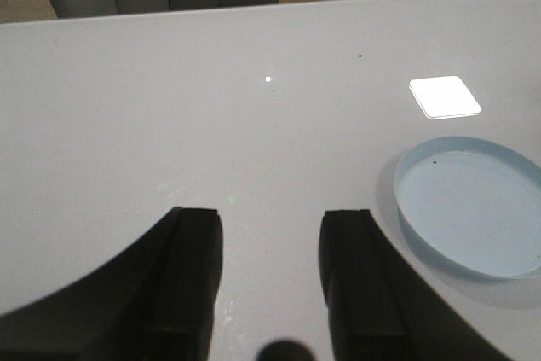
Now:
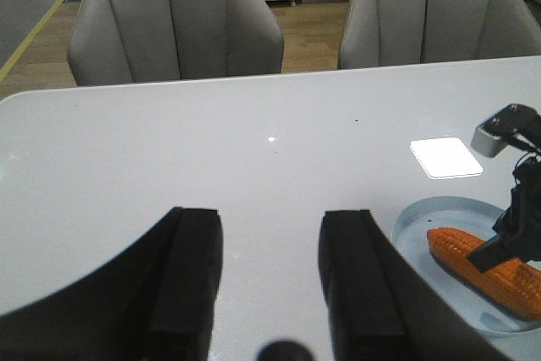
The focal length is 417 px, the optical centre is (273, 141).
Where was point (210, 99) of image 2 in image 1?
[202, 33]
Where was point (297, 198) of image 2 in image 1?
[295, 140]
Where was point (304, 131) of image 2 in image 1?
[303, 68]
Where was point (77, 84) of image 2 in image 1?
[58, 15]
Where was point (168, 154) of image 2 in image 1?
[158, 93]
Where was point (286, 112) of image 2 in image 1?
[284, 47]
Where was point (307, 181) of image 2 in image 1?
[306, 122]
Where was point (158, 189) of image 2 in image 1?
[149, 131]
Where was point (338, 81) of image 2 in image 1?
[340, 12]
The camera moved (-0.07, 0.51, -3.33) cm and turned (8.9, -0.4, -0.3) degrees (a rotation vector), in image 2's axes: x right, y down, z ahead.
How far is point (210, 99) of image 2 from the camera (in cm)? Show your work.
Match in image 1: (202, 33)
Lens distortion: small
Corrected for the turn = (202, 33) rotated by (-8.9, 0.4, 0.3) degrees = (207, 100)
Disparity in x = 207 - 210 = -3 px, too small to triangulate
Depth ≈ 77.6 cm
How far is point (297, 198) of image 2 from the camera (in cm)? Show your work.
Match in image 1: (295, 140)
Lens distortion: small
Corrected for the turn = (295, 140) rotated by (-8.9, 0.4, 0.3) degrees = (298, 205)
Disparity in y = 205 - 198 = 7 px, too small to triangulate
Depth ≈ 57.1 cm
